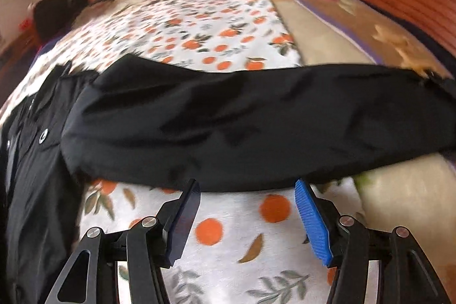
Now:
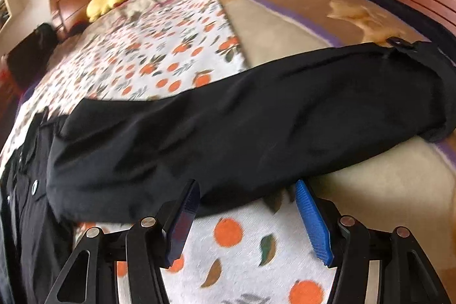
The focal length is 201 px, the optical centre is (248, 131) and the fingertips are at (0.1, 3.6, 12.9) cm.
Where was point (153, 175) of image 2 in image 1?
[205, 142]
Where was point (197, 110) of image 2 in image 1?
[255, 90]
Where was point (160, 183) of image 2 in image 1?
[211, 151]
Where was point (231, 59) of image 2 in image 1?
[286, 53]
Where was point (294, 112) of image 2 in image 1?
[349, 112]
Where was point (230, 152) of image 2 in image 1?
[290, 133]
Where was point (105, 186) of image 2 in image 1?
[144, 145]
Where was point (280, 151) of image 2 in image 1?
[335, 142]
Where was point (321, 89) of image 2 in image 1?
[372, 96]
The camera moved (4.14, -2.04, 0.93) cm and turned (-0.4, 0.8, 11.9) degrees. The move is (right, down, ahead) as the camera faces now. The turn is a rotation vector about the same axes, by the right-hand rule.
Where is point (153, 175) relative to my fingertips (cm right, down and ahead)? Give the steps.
Same point in image 1: (205, 142)
Lens distortion: too large to triangulate
Estimated depth ≈ 14.3 cm
Right of the camera ≈ -7.5 cm
Down from the camera ≈ 3.5 cm
Offset = (right, down, depth) - fingertips = (-7.5, 3.5, 14.3) - (0.1, 3.6, 12.9) = (-7.6, -0.1, 1.4) cm
Would the fingertips close on that exact spot? no
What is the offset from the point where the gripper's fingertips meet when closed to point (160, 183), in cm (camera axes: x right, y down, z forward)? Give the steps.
Same point in image 1: (211, 151)
Lens distortion: too large to triangulate
Estimated depth ≈ 13.9 cm
Right of the camera ≈ -6.7 cm
Down from the camera ≈ 4.0 cm
Offset = (right, down, depth) - fingertips = (-6.7, 4.0, 13.9) - (0.1, 3.6, 12.9) = (-6.8, 0.4, 1.0) cm
Would the fingertips close on that exact spot? no
